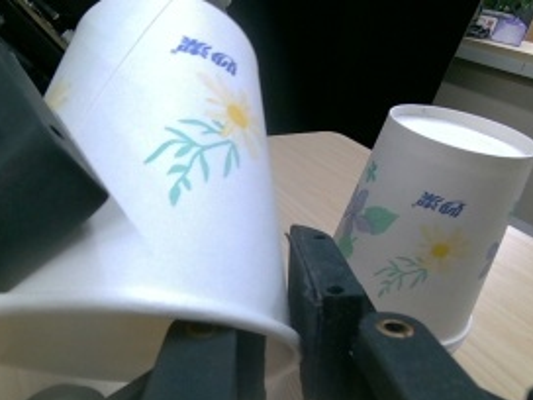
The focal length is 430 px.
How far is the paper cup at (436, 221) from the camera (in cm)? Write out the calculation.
Actual span ≈ 5.6 cm
Endpoints: (355, 189), (499, 246)
Apparent span = √((499 − 355)² + (246 − 189)²) = 155 px
Distance = focal length × actual span ÷ apparent span = 430 × 5.6 ÷ 155 = 15.5 cm
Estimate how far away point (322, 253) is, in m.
0.09
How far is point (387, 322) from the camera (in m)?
0.07
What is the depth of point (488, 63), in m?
1.51
